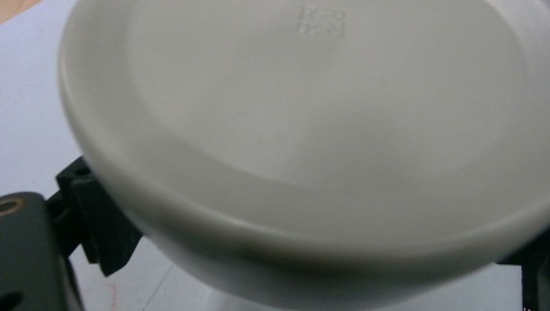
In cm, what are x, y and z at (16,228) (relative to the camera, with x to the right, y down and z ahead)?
(-5.8, 1.7, 6.3)

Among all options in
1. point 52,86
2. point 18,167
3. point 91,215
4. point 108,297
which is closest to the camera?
point 91,215

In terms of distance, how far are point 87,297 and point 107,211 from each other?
12.6 centimetres

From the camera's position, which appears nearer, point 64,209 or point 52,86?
point 64,209

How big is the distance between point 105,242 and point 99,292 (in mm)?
116

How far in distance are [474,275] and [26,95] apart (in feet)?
1.208

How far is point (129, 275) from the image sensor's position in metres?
0.169

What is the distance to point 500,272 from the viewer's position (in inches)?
7.01

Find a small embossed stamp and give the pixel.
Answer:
[323,21]

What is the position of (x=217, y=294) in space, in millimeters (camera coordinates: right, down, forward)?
(-33, 82, 165)

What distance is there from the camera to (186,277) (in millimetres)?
169

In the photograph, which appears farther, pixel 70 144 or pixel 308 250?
pixel 70 144

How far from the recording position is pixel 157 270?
0.171m

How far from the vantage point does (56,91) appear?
243 millimetres

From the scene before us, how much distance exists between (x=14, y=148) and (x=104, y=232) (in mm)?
203

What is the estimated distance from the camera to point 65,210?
7.5 centimetres

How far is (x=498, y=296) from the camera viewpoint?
171 millimetres

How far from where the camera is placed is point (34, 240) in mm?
61
